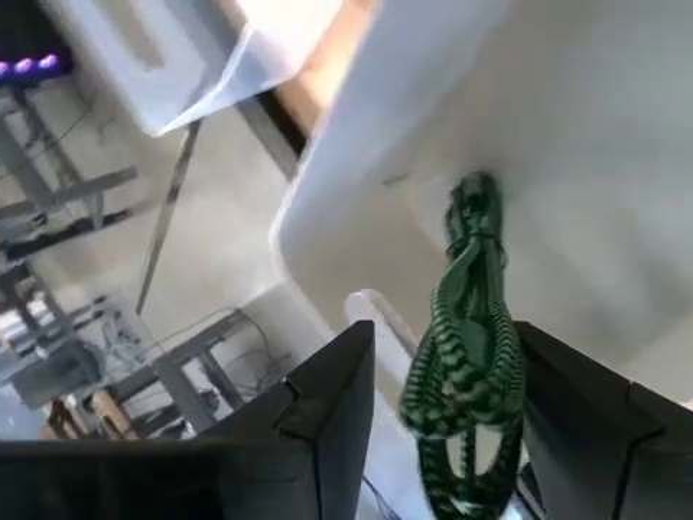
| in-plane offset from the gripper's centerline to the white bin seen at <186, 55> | 12.6 centimetres left and 7.5 centimetres up |
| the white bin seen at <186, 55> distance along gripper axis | 16.4 centimetres |
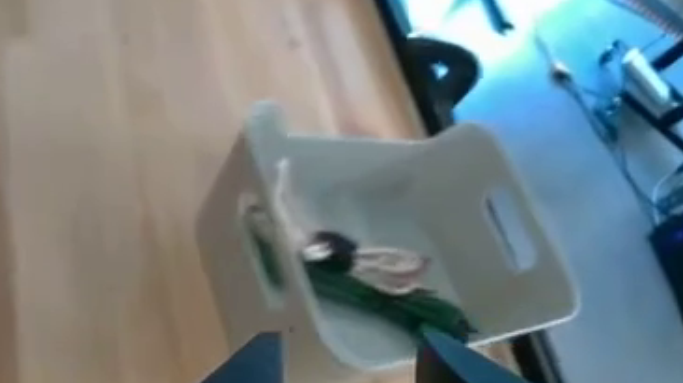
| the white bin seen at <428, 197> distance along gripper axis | 32.0 centimetres |
